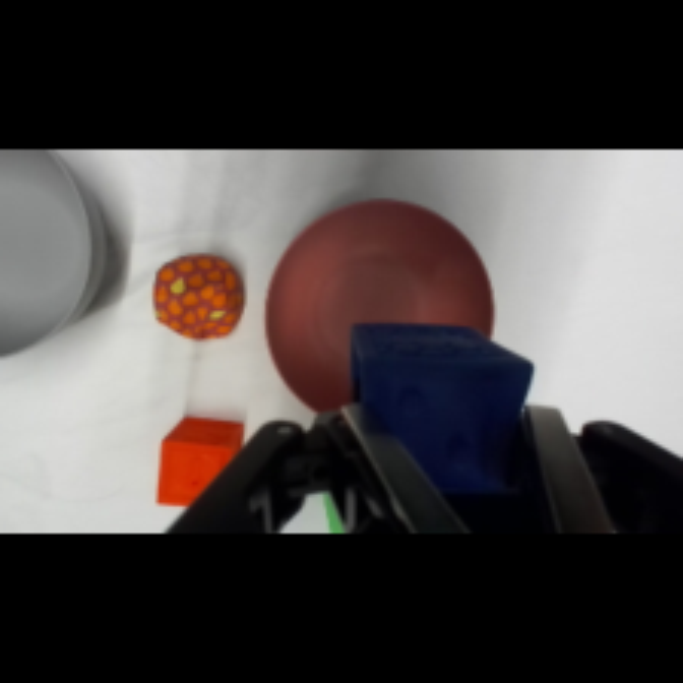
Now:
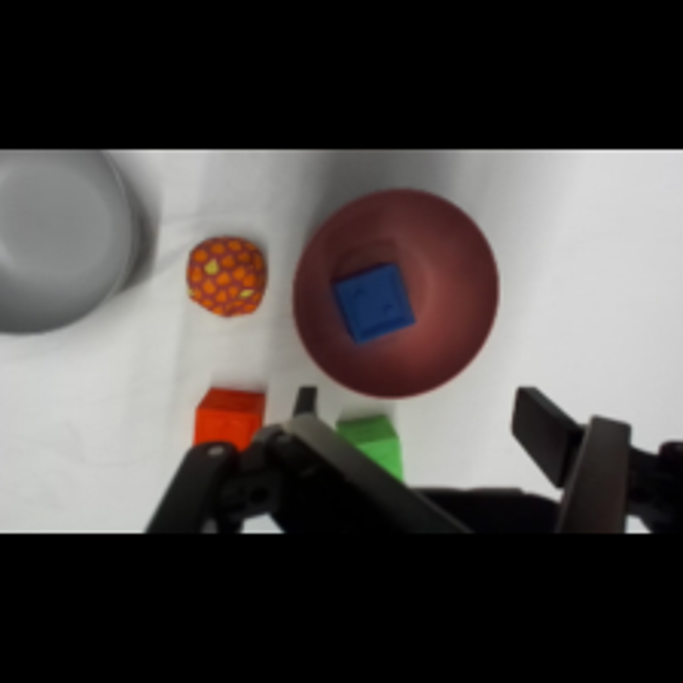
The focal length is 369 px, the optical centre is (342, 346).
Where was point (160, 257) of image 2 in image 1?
[132, 278]
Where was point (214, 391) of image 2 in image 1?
[188, 421]
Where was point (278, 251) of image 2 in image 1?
[257, 270]
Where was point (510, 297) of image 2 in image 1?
[510, 317]
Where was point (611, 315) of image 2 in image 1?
[623, 336]
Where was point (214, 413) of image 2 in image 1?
[184, 445]
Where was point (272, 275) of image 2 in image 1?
[251, 296]
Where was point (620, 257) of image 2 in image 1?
[630, 273]
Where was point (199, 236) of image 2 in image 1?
[172, 255]
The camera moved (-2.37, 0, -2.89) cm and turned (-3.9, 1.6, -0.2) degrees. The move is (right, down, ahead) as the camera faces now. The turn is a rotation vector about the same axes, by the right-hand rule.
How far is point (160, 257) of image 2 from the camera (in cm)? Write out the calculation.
In image 1: (132, 278)
Lens distortion: small
Corrected for the turn = (132, 278) rotated by (3.9, -1.6, 0.2) degrees = (115, 250)
Shift in x = 115 − 160 = -45 px
Pixels from centre = 115 − 342 = -227 px
Depth = (focal length × move right − pixels from centre × move ahead) ÷ shift = (369 × (-2.37) − (-227) × (-2.89)) ÷ (-45) = (-874.53 − 656.03) ÷ (-45) = -1530.56 ÷ (-45) = 34.0 cm
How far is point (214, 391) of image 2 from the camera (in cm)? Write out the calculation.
In image 1: (188, 421)
Lens distortion: small
Corrected for the turn = (188, 421) rotated by (3.9, -1.6, 0.2) degrees = (177, 395)
Shift in x = 177 − 214 = -37 px
Pixels from centre = 177 − 342 = -165 px
Depth = (focal length × move right − pixels from centre × move ahead) ÷ shift = (369 × (-2.37) − (-165) × (-2.89)) ÷ (-37) = (-874.53 − 476.85) ÷ (-37) = -1351.38 ÷ (-37) = 36.5 cm
